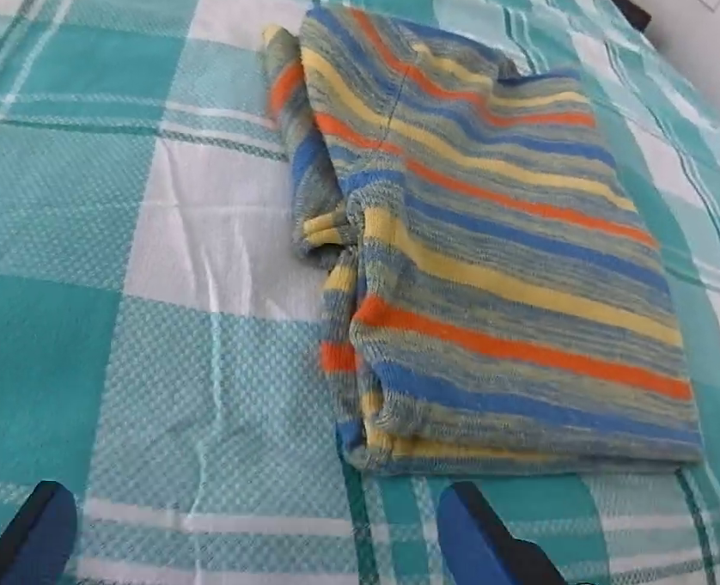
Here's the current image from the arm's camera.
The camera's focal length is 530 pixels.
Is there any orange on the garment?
Yes, it has orange stripes.
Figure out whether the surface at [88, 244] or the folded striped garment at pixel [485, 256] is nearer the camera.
The surface at [88, 244].
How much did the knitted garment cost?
Can't tell from the photo.
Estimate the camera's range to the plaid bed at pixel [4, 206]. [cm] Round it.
16 centimeters.
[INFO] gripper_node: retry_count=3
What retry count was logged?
The logged retry count is 3.
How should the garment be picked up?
Grip it gently through all its layers and keep it level so it doesn't unfold.
